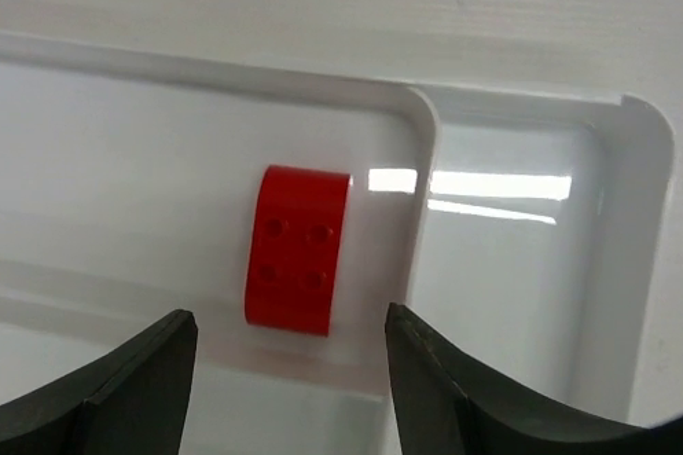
### Can you estimate how wide the red lego actually is?
(A) 14.2 centimeters
(B) 6.6 centimeters
(C) 3.1 centimeters
(D) 1.4 centimeters
C

### Looking at this photo, what's the depth of the red lego?
(A) 19.5 centimeters
(B) 40.3 centimeters
A

### Longest visible extent of the red lego?
(A) 12.7 centimeters
(B) 5.9 centimeters
B

